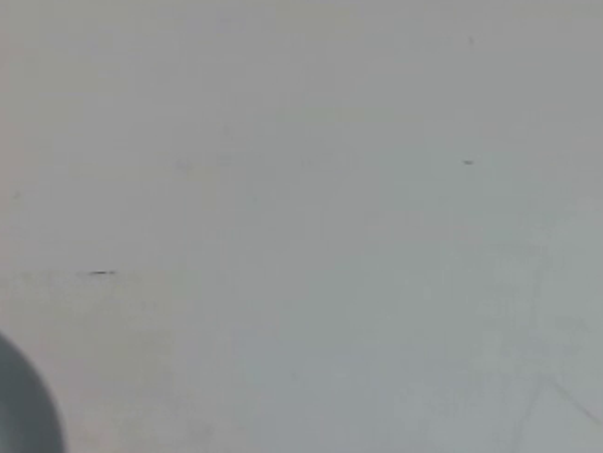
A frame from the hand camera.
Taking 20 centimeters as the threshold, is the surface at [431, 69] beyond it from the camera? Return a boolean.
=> true
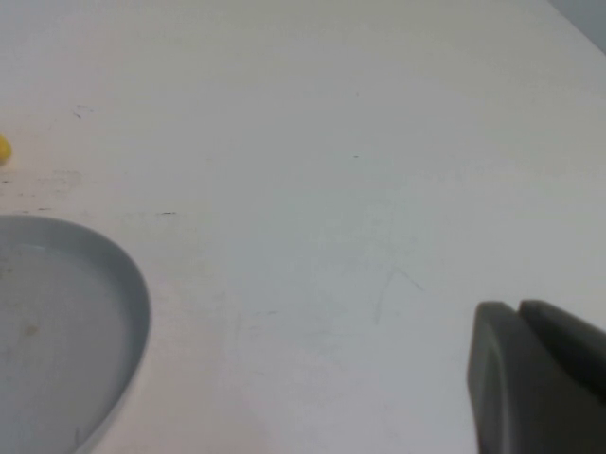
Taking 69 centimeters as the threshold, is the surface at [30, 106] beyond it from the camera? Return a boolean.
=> false
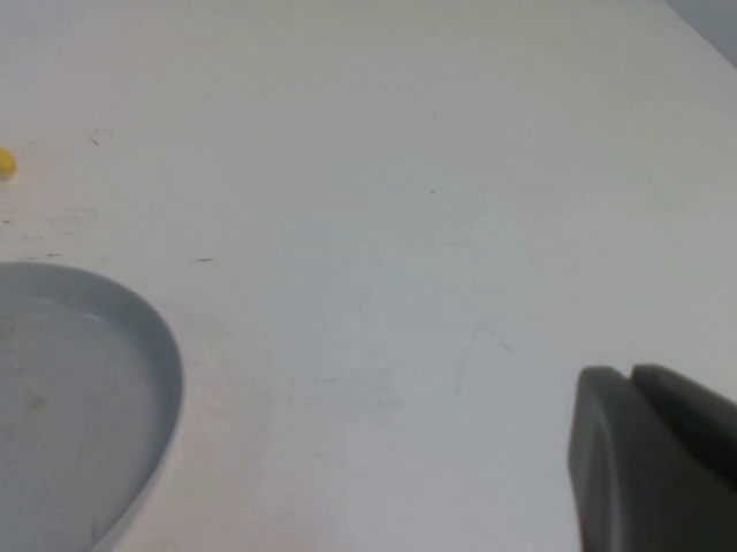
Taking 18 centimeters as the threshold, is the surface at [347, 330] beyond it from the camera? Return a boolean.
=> true
